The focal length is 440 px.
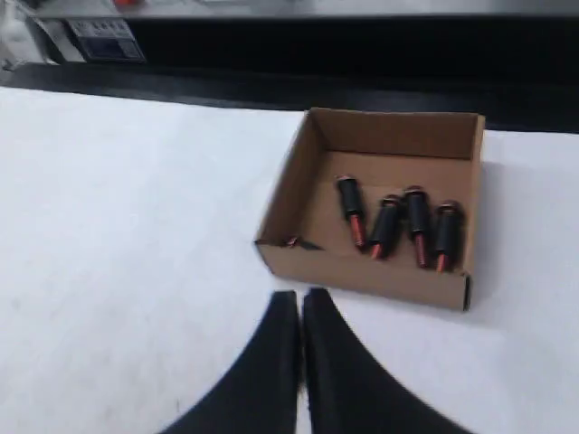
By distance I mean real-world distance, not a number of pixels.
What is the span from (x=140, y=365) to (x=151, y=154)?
0.728ft

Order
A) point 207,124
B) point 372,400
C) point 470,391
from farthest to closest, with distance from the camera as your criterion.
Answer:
point 207,124 → point 470,391 → point 372,400

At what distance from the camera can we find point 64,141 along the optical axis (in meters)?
0.517

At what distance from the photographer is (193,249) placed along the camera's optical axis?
0.381 m

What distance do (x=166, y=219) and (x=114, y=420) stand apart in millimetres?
166

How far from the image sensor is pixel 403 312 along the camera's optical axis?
0.309 metres

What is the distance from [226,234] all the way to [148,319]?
0.091 m

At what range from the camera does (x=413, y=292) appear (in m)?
0.305

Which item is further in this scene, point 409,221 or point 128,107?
point 128,107

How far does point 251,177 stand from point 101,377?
201 mm

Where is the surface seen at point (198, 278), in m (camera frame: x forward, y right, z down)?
(0.364, -0.079, 0.066)

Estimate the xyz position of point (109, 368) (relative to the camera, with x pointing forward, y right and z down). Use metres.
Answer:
(0.336, -0.140, 0.128)

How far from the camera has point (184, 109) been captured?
19.97 inches

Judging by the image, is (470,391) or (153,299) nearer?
(470,391)

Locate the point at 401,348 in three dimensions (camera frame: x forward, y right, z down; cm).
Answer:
(29.5, 7.0, 10.0)

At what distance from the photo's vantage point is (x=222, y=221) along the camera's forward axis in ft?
1.282

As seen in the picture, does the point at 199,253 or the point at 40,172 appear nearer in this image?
the point at 199,253

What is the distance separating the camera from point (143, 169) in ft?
1.495

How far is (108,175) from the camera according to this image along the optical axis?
0.462 meters

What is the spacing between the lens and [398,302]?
314 mm

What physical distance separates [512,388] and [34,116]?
1.919 ft

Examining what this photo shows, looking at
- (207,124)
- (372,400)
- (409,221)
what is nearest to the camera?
(372,400)

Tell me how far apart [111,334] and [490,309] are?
11.12 inches
